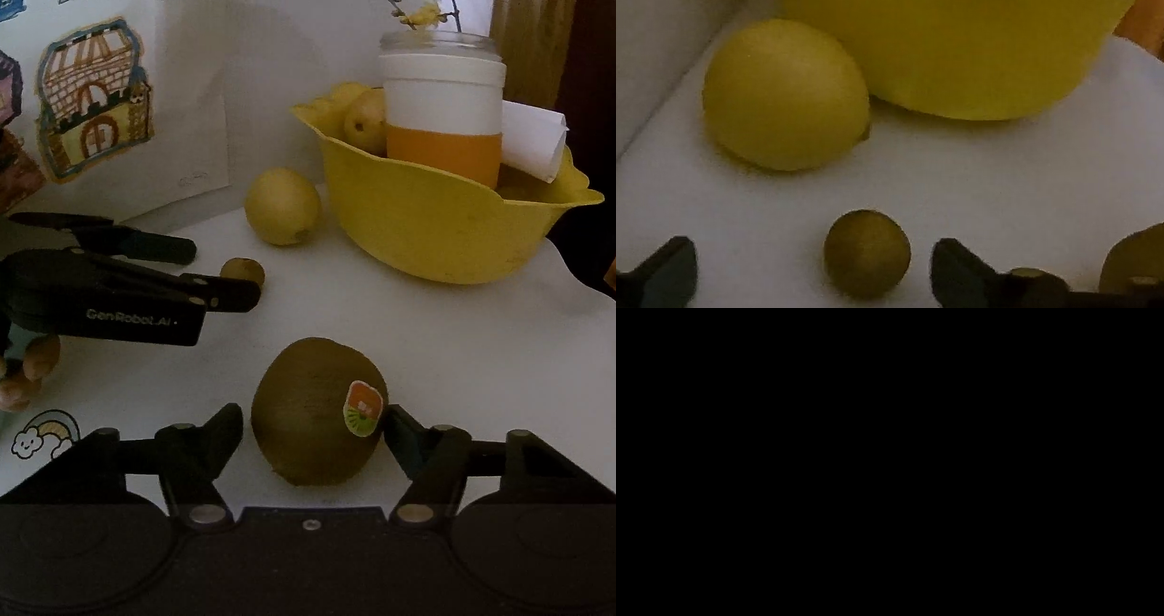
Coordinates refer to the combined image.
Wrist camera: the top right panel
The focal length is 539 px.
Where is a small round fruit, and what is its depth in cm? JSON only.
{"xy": [868, 255], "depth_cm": 15.3}
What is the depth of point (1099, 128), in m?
0.26
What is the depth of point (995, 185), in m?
0.21
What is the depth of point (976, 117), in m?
0.23
